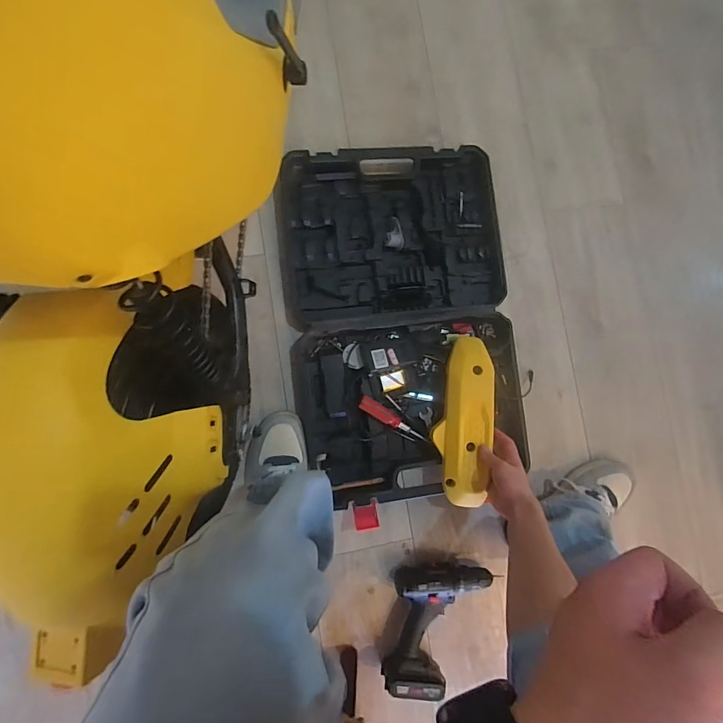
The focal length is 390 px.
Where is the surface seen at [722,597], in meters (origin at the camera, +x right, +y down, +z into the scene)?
(0.800, 0.524, 0.861)

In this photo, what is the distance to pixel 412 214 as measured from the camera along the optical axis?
0.767 metres

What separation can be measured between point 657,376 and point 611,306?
7.02 inches

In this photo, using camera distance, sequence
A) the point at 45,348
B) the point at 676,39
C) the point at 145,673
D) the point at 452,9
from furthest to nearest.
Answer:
the point at 676,39 > the point at 452,9 > the point at 45,348 > the point at 145,673

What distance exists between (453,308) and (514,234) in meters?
0.214

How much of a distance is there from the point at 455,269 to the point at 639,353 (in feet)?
1.430

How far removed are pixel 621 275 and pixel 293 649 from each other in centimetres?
91.4

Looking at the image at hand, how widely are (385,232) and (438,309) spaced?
182 mm

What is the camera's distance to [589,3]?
31.94 inches

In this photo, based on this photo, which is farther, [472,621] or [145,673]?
[472,621]

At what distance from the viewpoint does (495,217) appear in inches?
30.02

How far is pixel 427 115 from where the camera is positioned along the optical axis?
80.0cm

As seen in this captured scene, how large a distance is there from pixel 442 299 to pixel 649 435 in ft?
1.732

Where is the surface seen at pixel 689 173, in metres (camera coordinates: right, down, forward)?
(0.700, -0.402, 0.830)

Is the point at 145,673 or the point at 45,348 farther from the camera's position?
the point at 45,348

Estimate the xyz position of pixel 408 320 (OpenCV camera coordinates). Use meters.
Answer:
(0.091, -0.078, 0.746)

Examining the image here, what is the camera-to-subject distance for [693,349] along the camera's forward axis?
2.620 feet

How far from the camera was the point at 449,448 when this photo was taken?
0.686 metres

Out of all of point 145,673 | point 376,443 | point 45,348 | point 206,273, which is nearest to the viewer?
point 145,673

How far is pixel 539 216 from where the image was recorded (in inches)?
31.94

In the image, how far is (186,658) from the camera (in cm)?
19.8

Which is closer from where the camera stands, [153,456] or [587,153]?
[153,456]

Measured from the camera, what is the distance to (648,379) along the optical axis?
0.817m
